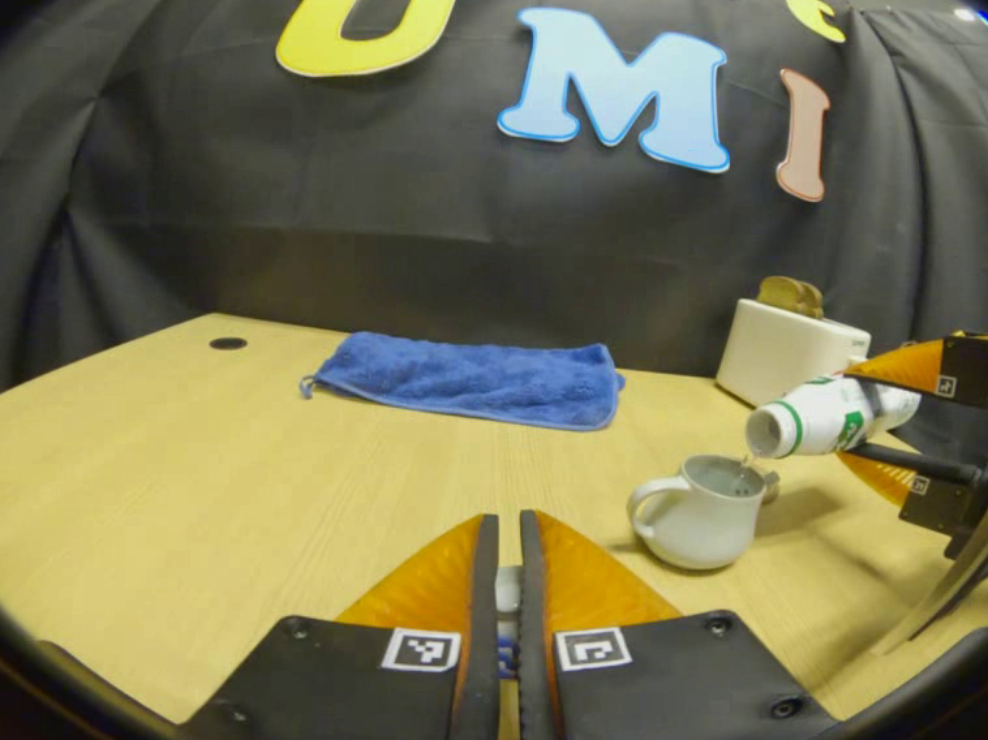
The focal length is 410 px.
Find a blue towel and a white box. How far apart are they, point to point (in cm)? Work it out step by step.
Blue towel: pixel (549, 388), depth ≈ 48.2 cm
White box: pixel (787, 345), depth ≈ 50.6 cm
Gap in the image plane ≈ 37.1 cm
Depth gap = 50.6 - 48.2 = 2.4 cm
Straight-line distance = √(gap in the image plane² + depth gap²) = √(37.1² + 2.4²) = 37.2 cm
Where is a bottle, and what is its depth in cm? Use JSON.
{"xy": [840, 408], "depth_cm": 21.5}
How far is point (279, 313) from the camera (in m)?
0.665
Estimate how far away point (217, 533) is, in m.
0.191
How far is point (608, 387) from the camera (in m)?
0.508
